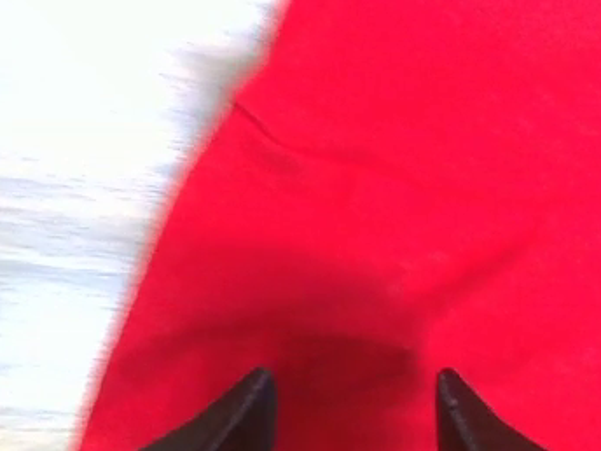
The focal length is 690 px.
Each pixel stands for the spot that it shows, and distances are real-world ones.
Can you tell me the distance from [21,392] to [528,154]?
0.123 meters

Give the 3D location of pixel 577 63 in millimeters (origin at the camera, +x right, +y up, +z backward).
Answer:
(59, 35, -144)

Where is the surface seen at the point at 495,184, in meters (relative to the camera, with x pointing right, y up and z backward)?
(0.043, 0.009, -0.147)

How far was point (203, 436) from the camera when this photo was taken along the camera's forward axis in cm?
10.3

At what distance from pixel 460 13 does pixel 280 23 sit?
0.037m

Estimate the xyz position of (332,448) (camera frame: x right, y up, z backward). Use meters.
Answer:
(0.008, -0.053, -0.158)

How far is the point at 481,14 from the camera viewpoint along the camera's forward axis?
14.2cm

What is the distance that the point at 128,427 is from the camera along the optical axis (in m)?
0.156

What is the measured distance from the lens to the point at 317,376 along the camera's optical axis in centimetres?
15.4

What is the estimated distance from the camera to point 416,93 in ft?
0.471

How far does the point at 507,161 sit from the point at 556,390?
0.189ft

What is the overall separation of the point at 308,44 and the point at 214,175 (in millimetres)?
33

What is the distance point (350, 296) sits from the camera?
150mm

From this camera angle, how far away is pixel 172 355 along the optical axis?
15.3cm

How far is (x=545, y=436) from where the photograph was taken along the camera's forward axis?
16.0 centimetres

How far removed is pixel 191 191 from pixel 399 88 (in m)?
0.048

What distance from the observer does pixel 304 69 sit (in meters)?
0.143
